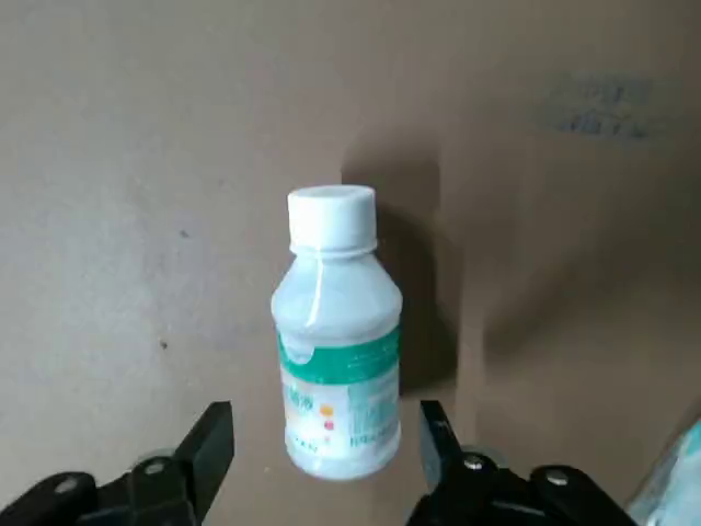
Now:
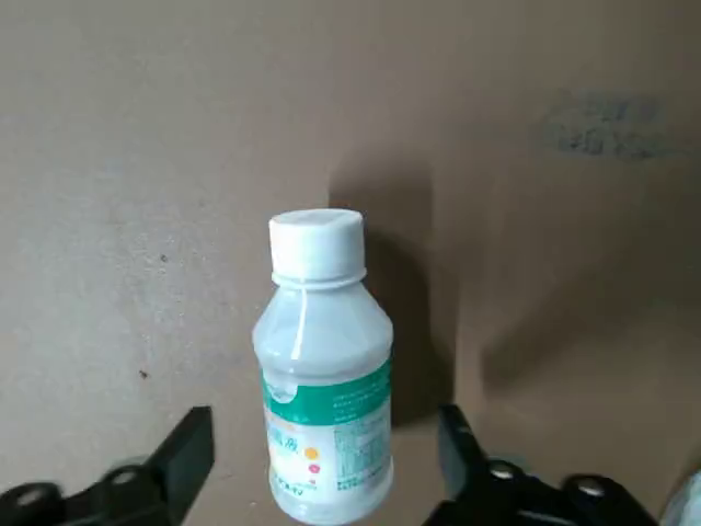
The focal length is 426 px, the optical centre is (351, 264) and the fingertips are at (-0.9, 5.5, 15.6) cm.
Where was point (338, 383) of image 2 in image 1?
[351, 345]
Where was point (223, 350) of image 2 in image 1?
[240, 321]
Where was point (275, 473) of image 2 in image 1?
[291, 432]
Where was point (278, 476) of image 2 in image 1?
[294, 434]
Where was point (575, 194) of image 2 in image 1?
[575, 172]
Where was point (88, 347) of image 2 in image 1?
[111, 321]
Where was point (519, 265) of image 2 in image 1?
[521, 239]
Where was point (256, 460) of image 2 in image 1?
[274, 423]
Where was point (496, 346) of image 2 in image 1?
[498, 315]
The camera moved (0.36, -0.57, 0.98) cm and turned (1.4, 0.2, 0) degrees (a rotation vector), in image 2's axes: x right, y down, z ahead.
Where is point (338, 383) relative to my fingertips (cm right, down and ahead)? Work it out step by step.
In image 1: (351, 345)
Lens distortion: small
With the camera's turn undone = (351, 345) rotated by (-1.4, -0.2, 0) degrees = (350, 356)
Shift in y = 356 - 383 = -27 px
Pixels from centre = 356 - 264 = 92 px
Depth = (focal length × move down - pixels from centre × move ahead) / shift = (426 × (-0.57) - 92 × 0.98) / (-27) = (-242.82 - 90.16) / (-27) = -332.98 / (-27) = 12.3 cm
Right of the camera = (x - centre x) × depth / focal length = (338 - 351) × 12.3 / 426 = -0.4 cm
Down from the camera = (y - centre y) × depth / focal length = (383 - 264) × 12.3 / 426 = 3.4 cm
From the fingertips = (right, down, depth) - fingertips = (-0.4, 3.4, 12.3) - (-0.9, 5.5, 15.6) = (0.5, -2.1, -3.3) cm
Would closing now pinch that exact spot? no
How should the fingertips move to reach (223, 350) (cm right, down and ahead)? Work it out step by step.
In image 1: (240, 321)
Lens distortion: small
With the camera's turn undone = (240, 321) rotated by (-1.4, -0.2, 0) degrees = (238, 332)
Shift in y = 332 - 350 = -18 px
Pixels from centre = 332 - 264 = 68 px
Depth = (focal length × move down - pixels from centre × move ahead) / shift = (426 × (-0.57) - 68 × 0.98) / (-18) = (-242.82 - 66.64) / (-18) = -309.46 / (-18) = 17.2 cm
Right of the camera = (x - centre x) × depth / focal length = (223 - 351) × 17.2 / 426 = -5.2 cm
Down from the camera = (y - centre y) × depth / focal length = (350 - 264) × 17.2 / 426 = 3.5 cm
From the fingertips = (right, down, depth) - fingertips = (-5.2, 3.5, 17.2) - (-0.9, 5.5, 15.6) = (-4.3, -2.0, 1.6) cm
Would closing now pinch that exact spot? no
